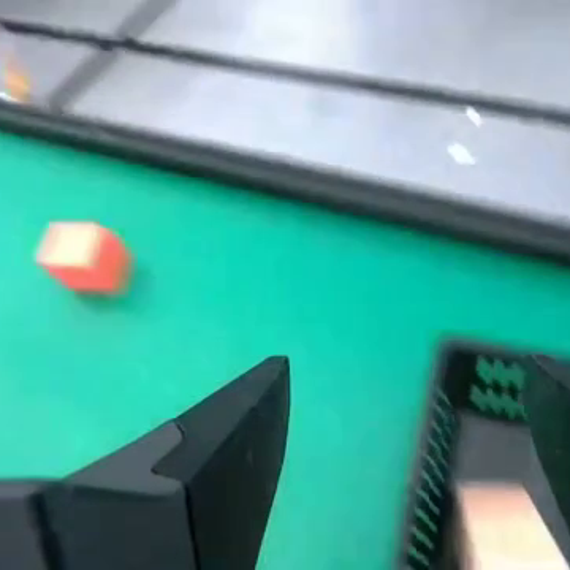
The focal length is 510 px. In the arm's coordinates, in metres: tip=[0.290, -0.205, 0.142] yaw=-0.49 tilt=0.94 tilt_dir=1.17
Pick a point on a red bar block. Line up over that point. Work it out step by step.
Red bar block: pixel (84, 255)
Going straight down, the gripper lands at: (416, 475)
Error right in the picture ≈ -0.180 m
Error up in the picture ≈ 0.129 m
Picture right, in the arm's axes = (cos(yaw), sin(yaw)) = (cos(-0.49), sin(-0.49)) = (0.882, -0.471)
Picture up, in the arm's axes = (-sin(yaw), cos(yaw)) = (0.471, 0.882)
Move = error right × picture right + error up × picture up = -0.180 × (0.882, -0.471) + 0.129 × (0.471, 0.882) = (-0.098, 0.199) m
Goal = tip + move = (0.290, -0.205) + (-0.098, 0.199) = (0.192, -0.006) m
Length of the move = √((-0.098)² + 0.199²) = 0.222 m
Lined up before the move (within 0.02 m)? 0.222 ≥ 0.02, so no
